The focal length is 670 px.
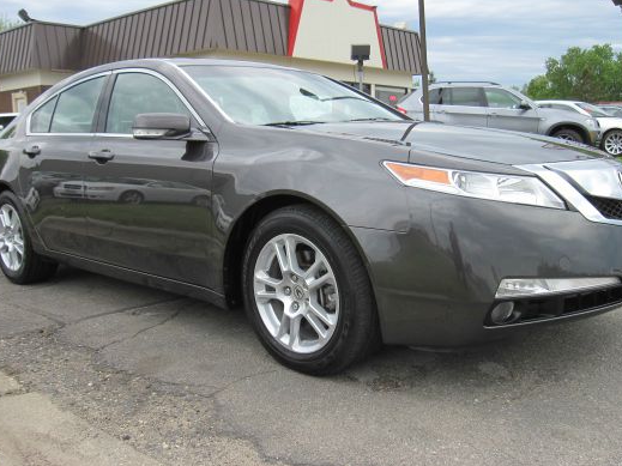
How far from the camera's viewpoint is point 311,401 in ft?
9.32

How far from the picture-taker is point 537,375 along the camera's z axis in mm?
3027

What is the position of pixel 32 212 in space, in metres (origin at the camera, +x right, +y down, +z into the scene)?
(-1.96, -0.14, 4.62)

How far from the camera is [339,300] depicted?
114 inches

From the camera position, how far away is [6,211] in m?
5.06

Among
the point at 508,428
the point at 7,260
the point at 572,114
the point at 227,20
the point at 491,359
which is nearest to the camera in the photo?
the point at 508,428

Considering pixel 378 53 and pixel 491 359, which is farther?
pixel 378 53

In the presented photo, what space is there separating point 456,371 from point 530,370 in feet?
1.09

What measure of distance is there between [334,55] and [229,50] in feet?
14.6

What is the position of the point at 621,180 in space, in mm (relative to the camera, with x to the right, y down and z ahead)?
(1432, -244, 3115)

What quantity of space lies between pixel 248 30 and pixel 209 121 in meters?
15.1

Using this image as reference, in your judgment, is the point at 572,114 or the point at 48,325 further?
the point at 572,114

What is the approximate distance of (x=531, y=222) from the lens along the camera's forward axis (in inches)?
103

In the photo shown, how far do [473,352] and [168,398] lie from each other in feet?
4.89

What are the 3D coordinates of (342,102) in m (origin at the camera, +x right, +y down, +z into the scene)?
(0.19, -0.82, 4.17)

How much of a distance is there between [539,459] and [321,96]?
8.23ft

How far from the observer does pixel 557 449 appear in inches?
95.1

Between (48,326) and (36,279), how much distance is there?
1.15 meters

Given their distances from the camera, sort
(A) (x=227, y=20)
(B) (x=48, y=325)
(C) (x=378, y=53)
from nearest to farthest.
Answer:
1. (B) (x=48, y=325)
2. (A) (x=227, y=20)
3. (C) (x=378, y=53)

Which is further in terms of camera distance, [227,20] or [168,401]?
[227,20]

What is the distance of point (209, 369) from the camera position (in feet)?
10.7

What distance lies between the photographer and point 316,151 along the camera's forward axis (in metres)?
3.02

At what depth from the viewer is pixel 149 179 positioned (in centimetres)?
365
